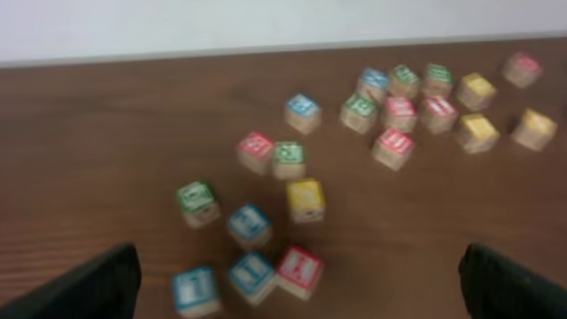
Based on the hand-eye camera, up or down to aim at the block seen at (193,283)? Down
